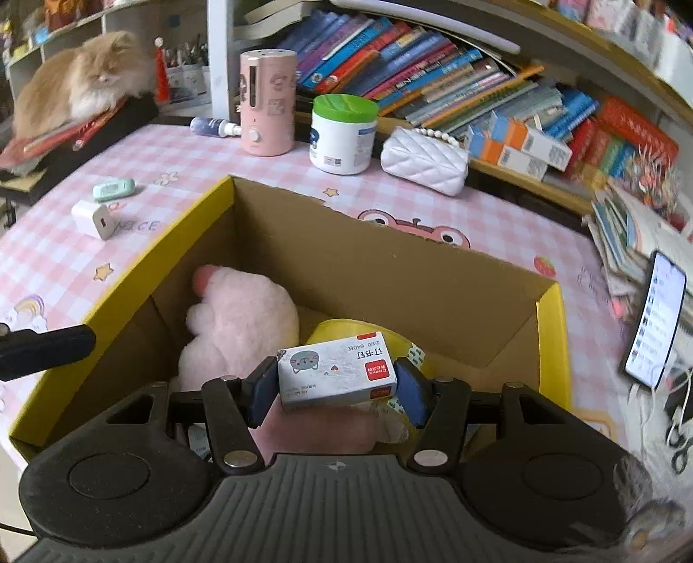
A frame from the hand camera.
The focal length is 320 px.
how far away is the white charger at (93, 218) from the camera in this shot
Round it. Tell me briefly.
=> The camera is separated from the white charger at (93, 218) by 29 centimetres.
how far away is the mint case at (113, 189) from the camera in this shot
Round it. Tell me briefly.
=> The camera is separated from the mint case at (113, 189) by 36 centimetres.
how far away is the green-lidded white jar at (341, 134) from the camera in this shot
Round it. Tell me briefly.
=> The camera is separated from the green-lidded white jar at (341, 134) by 39 centimetres.
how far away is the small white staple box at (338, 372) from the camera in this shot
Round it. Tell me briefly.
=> The camera is separated from the small white staple box at (338, 372) by 13 centimetres.
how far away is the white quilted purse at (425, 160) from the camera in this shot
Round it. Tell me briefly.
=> The camera is separated from the white quilted purse at (425, 160) by 40 centimetres.
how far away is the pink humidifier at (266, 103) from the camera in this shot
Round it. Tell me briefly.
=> The camera is separated from the pink humidifier at (266, 103) by 40 centimetres.
